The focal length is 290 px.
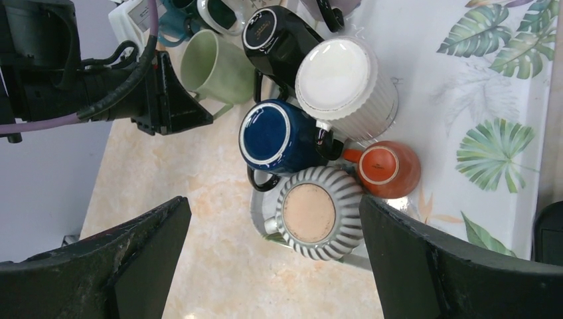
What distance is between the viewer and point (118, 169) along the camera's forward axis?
0.631 metres

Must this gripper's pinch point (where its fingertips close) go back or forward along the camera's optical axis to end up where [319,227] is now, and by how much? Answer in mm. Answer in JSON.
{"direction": "forward", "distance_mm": 130}

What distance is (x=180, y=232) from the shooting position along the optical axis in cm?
13.4

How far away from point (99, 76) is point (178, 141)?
9.68 inches

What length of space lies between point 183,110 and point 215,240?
209 millimetres

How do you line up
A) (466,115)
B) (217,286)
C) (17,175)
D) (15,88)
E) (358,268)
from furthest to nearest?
(17,175)
(217,286)
(358,268)
(466,115)
(15,88)

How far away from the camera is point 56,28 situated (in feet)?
0.820

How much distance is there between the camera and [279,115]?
1.026ft

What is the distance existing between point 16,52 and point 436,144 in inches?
15.90

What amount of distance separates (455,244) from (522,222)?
0.239 m

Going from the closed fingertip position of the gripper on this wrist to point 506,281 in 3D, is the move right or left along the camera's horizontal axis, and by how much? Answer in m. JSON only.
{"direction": "right", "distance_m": 0.047}

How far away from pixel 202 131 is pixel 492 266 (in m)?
0.489

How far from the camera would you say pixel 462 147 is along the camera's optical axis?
29.3cm

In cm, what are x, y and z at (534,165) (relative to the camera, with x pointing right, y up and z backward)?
(22.5, -0.4, -25.2)

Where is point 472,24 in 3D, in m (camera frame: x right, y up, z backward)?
(0.205, 0.147, -0.305)

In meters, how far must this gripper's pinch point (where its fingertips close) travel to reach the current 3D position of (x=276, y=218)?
0.175

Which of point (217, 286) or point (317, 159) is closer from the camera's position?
point (317, 159)

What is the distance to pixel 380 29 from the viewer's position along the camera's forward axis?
1.174 feet

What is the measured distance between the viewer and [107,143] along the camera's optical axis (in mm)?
673

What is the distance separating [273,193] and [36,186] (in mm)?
584

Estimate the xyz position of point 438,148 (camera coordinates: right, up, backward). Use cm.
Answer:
(16.7, 1.4, -30.4)

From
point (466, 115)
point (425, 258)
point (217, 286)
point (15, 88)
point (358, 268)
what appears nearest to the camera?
point (425, 258)

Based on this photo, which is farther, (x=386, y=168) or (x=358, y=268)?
(x=358, y=268)

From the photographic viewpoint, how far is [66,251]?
78 millimetres

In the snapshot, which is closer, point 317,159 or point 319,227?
point 319,227

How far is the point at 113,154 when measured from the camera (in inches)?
25.65

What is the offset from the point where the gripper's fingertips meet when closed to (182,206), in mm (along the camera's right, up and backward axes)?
(-43, -1, 12)
